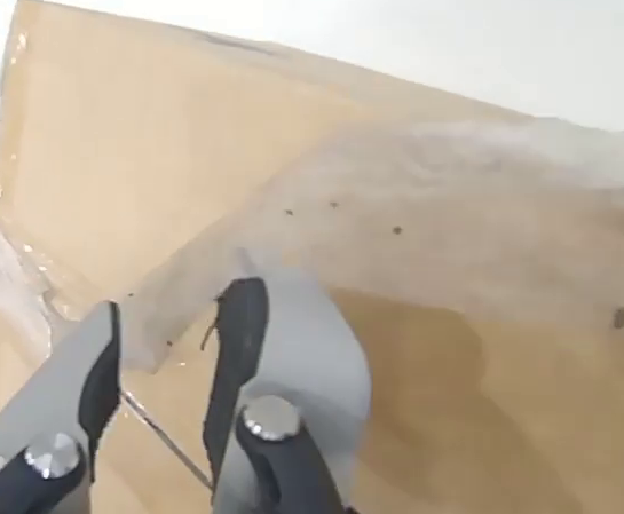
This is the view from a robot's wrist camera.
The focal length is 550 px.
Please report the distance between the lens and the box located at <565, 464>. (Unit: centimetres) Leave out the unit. 11.3
